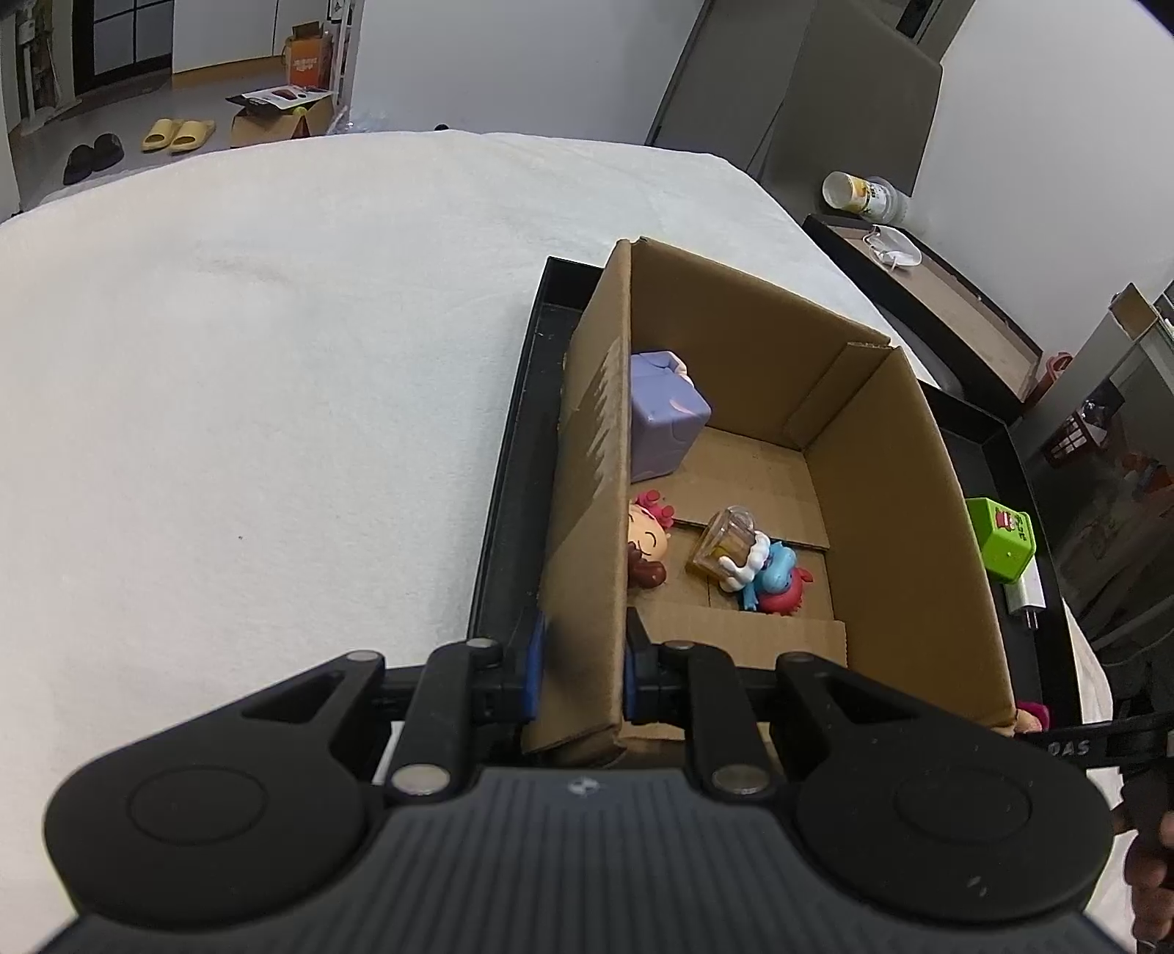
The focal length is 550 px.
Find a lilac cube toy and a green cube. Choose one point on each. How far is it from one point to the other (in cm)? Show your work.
Lilac cube toy: at (670, 412), depth: about 21.1 cm
Green cube: at (1004, 531), depth: about 25.8 cm
Offset across the image: about 22.8 cm
Depth offset = 25.8 - 21.1 = 4.7 cm
Total distance = sqrt(offset across the image^2 + depth offset^2) = sqrt(22.8^2 + 4.7^2) = 23.3 cm
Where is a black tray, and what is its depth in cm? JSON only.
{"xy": [980, 448], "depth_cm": 37.1}
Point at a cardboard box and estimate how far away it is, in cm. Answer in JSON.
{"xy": [821, 435], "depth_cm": 27.0}
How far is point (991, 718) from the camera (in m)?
0.130
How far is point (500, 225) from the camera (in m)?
0.355
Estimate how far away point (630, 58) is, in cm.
111.0
